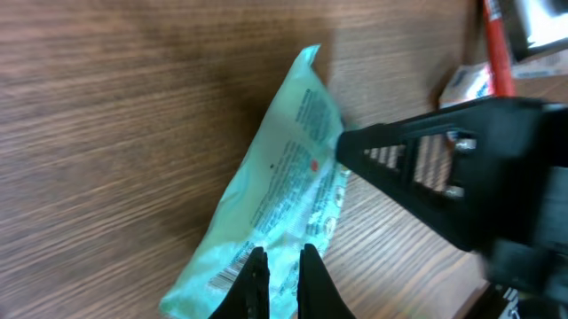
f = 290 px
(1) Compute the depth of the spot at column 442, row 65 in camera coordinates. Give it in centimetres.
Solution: 25.0 centimetres
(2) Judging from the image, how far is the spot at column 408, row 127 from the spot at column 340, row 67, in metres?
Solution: 0.065 metres
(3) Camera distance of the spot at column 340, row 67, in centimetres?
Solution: 18.2 centimetres
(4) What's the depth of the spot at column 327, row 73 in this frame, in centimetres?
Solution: 17.7 centimetres
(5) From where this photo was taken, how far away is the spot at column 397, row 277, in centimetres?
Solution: 25.1 centimetres
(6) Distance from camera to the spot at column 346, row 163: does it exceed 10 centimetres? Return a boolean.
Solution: true
